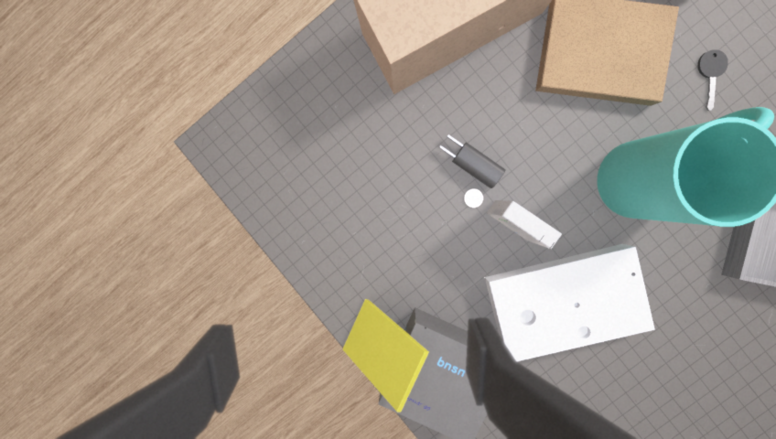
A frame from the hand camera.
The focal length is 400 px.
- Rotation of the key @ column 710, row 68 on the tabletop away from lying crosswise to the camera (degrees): 79
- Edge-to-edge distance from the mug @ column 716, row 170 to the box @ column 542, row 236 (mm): 70
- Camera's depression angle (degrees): 86
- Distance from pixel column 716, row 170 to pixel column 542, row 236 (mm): 158
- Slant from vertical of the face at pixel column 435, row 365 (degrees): 90
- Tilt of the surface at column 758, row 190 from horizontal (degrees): 90
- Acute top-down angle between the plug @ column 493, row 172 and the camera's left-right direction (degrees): 35
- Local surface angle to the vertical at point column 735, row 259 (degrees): 0
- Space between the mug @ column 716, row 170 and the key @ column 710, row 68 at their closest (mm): 39
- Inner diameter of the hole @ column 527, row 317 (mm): 16
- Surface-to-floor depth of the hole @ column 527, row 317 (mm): 10
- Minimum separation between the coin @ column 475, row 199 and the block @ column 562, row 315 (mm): 72
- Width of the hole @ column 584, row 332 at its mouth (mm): 13
